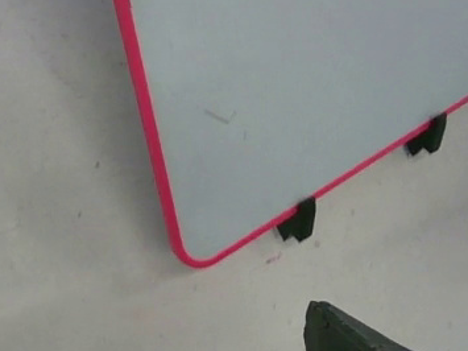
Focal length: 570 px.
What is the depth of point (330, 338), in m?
0.124
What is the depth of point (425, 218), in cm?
46.7
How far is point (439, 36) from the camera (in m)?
0.412
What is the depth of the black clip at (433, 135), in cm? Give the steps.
Physical size ≈ 3.4 cm
Opposite edges: (413, 155), (446, 123)
Size in pixels = √((446 - 413)² + (155 - 123)²) = 46 px
Depth = focal length × physical size / size in pixels = 570 × 3.4 / 46 = 42.1 cm
